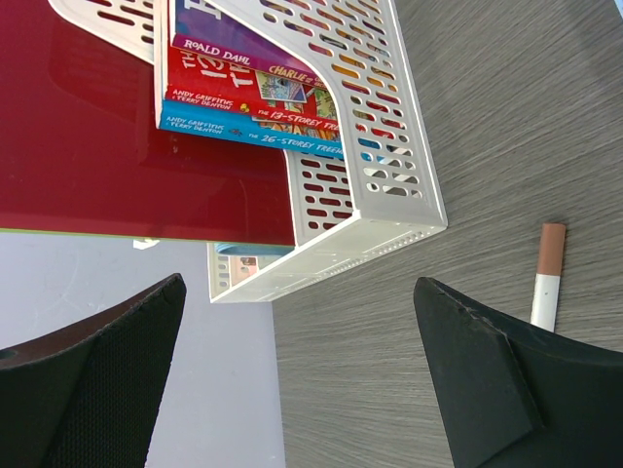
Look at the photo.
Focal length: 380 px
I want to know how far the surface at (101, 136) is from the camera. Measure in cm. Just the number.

25.8

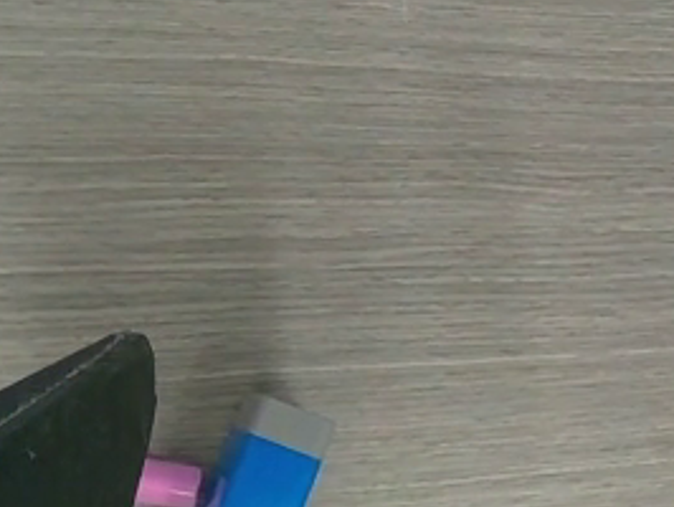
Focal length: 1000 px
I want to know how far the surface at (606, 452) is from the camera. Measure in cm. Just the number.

32.7

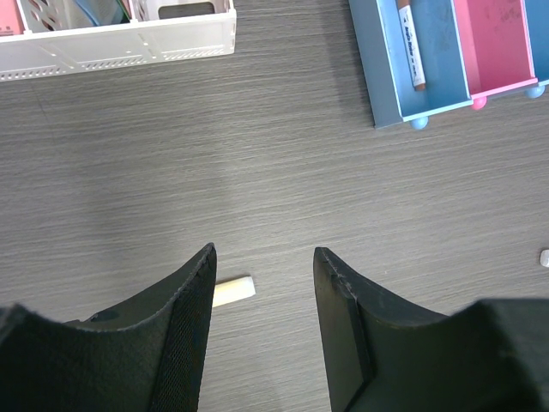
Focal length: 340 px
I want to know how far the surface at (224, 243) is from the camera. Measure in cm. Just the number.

38.9

